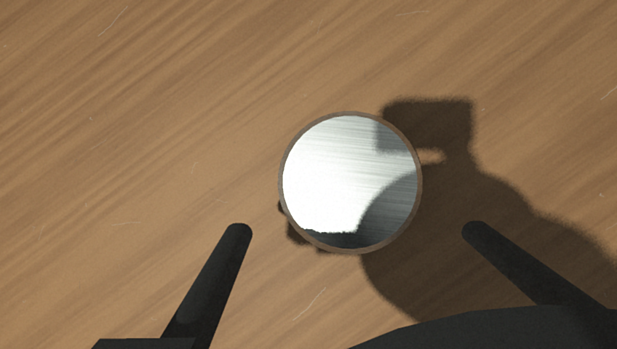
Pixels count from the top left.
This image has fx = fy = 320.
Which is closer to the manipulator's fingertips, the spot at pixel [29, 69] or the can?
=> The can
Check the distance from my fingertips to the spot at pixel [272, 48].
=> 0.150 meters
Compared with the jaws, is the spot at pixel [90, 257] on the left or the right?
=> Left
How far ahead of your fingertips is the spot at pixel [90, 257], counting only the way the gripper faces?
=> 0.073 meters
